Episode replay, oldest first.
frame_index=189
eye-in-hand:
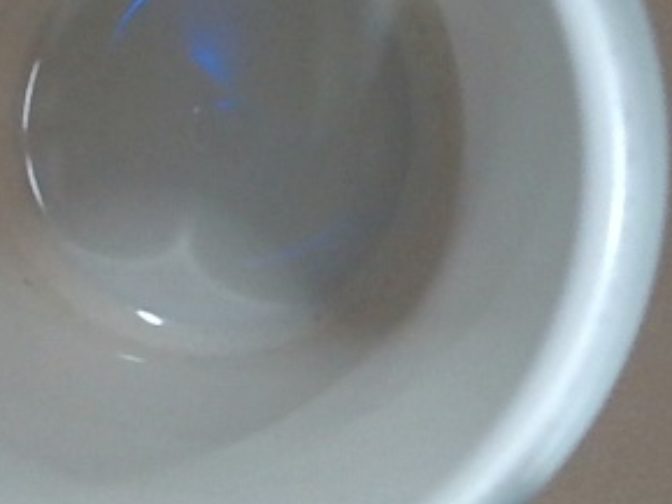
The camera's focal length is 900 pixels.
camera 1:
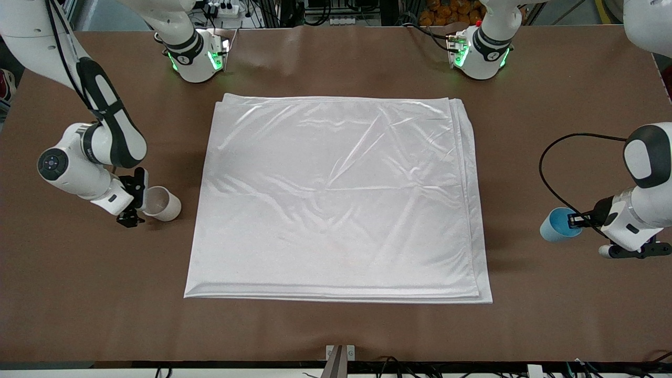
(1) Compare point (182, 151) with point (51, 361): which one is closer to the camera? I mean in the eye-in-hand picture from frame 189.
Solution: point (51, 361)
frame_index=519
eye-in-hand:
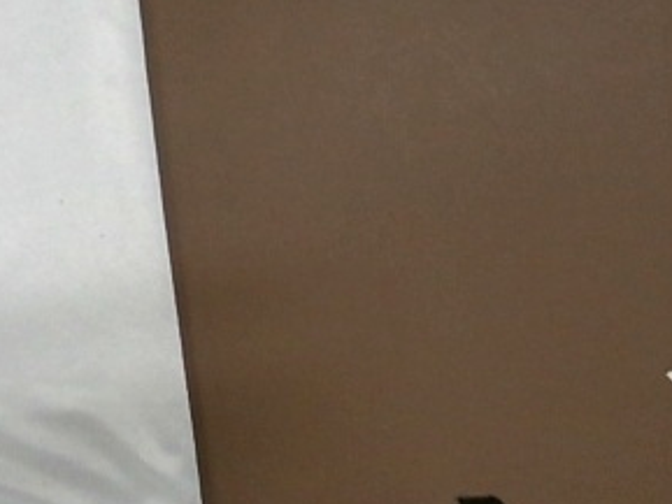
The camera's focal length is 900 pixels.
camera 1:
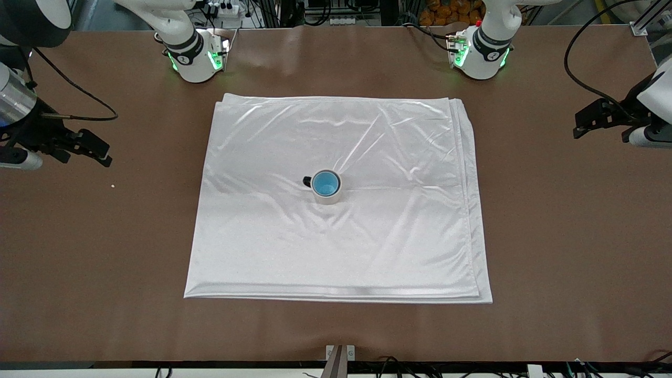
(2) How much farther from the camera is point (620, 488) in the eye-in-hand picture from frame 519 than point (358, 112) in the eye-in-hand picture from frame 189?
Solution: 42.2 cm
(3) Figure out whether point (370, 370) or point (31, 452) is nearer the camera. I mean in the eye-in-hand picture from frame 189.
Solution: point (31, 452)
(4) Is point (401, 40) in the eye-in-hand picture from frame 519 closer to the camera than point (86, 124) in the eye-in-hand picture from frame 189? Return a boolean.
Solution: false
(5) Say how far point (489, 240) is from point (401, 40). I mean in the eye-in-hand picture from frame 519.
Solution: 13.5 cm
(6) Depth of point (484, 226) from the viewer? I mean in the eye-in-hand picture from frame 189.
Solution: 13.5 cm
